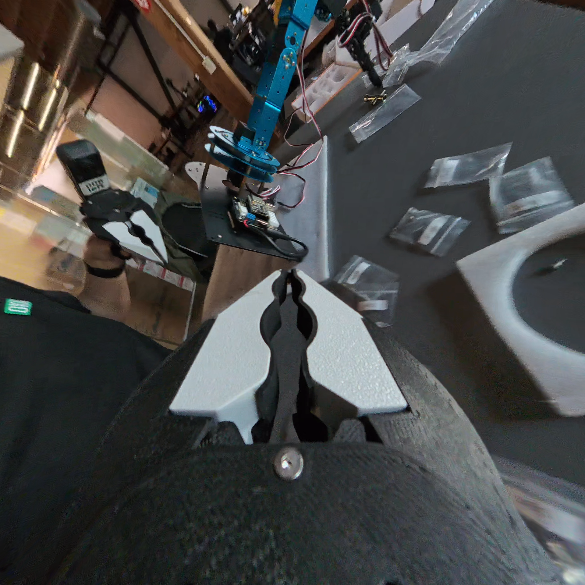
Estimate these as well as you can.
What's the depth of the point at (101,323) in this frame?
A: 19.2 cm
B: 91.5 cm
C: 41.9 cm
C
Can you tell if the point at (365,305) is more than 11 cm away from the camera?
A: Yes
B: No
A
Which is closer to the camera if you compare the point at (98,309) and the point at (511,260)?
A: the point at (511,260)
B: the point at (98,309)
A
